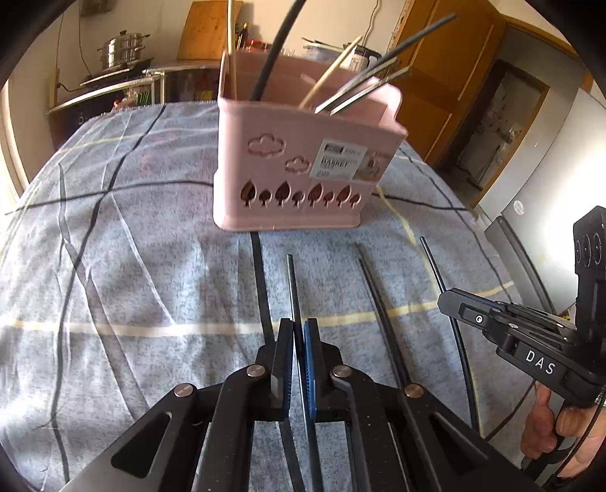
From the viewpoint of this photo, point (290,124) is 12.8cm away.
The distance from the camera to point (366,277) comes out to 19.3cm.
As far as I can tell, point (227,304) is 15.1cm from the camera.
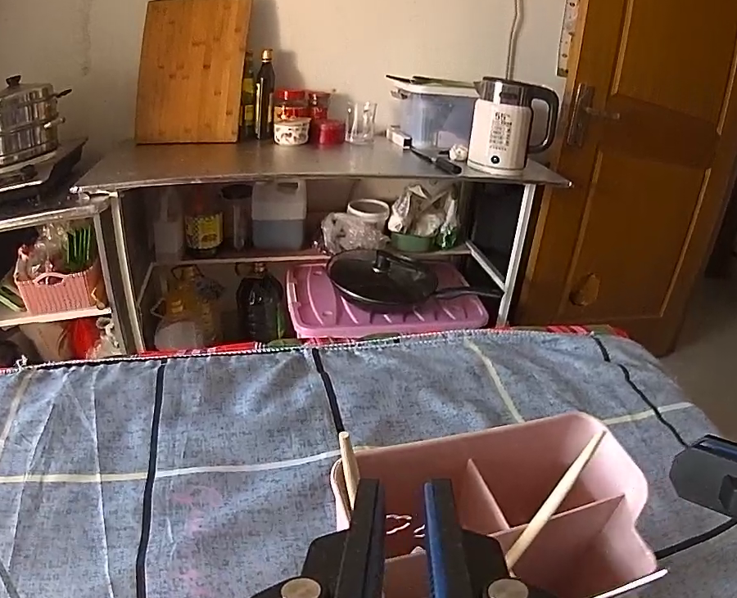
From the viewpoint of this photo, point (728,239) is 265.8cm away.
The distance from the camera to point (117,367) comes out to 46.9cm.
As far as I can tell, point (709,221) is 153.5cm from the camera.
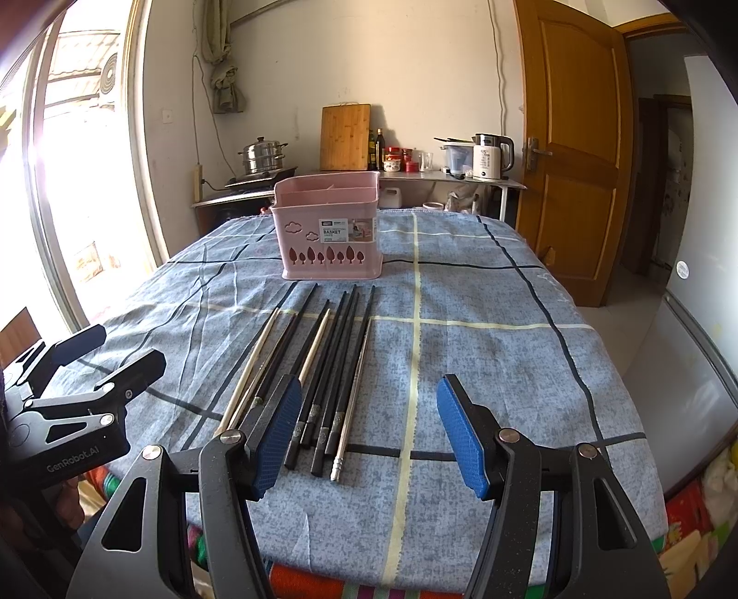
From the viewpoint of this photo, point (244,411) is 21.1cm away.
The distance from the camera to point (448,75) comes out to 122.3cm.
As far as I can tell, point (572,220) is 124.5cm from the camera.
